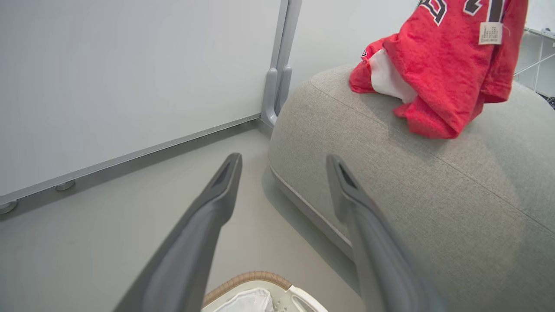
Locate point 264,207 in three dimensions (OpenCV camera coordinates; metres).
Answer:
(-0.035, 0.154, 0.541)

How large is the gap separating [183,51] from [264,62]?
247 millimetres

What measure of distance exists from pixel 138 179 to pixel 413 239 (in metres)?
0.596

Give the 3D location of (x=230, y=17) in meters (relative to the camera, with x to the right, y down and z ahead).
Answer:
(-0.108, -0.300, 0.475)

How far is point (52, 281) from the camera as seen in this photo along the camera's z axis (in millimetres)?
333

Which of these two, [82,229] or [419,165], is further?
[82,229]

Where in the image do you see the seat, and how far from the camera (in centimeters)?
(433, 195), 27.1 centimeters

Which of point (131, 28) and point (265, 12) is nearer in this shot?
point (131, 28)

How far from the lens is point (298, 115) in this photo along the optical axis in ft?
1.308

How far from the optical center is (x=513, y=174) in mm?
251

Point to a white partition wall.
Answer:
[130,87]

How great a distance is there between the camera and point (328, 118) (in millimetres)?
357

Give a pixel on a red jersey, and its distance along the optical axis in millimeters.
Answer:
(442, 78), 264 millimeters

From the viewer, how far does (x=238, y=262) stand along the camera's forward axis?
0.428 m

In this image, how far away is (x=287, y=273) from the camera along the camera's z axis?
1.417 ft

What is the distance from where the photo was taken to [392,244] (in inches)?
2.43

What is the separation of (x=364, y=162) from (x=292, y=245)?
0.904 feet

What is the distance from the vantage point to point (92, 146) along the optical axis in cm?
42.3

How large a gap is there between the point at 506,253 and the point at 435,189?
4.11 inches

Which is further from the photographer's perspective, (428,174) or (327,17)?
(327,17)
